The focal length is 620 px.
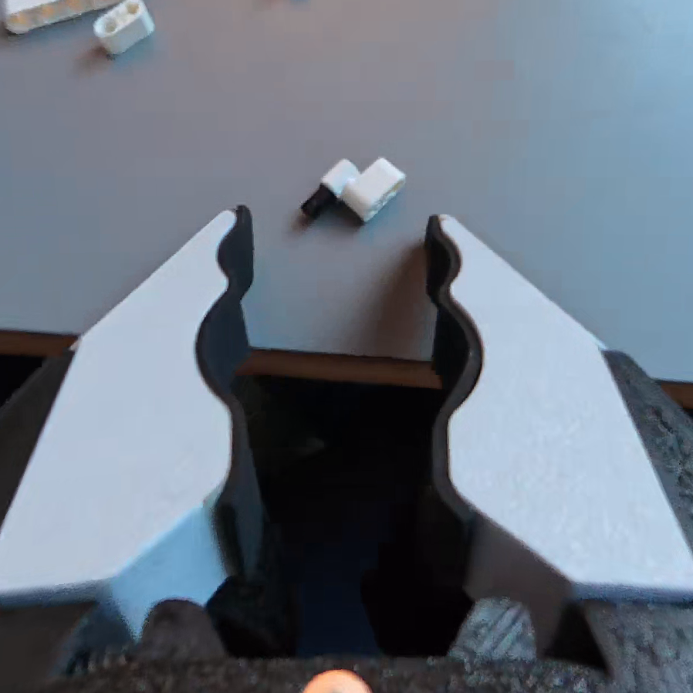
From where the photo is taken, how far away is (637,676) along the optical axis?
59mm

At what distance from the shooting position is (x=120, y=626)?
67 millimetres

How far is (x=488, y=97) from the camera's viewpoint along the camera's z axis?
163 millimetres

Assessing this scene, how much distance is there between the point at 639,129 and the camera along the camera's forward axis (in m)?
0.159

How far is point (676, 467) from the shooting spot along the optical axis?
7.7 cm

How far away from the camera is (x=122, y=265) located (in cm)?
15.6

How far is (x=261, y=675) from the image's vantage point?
0.181ft

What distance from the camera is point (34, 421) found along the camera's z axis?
8.3cm
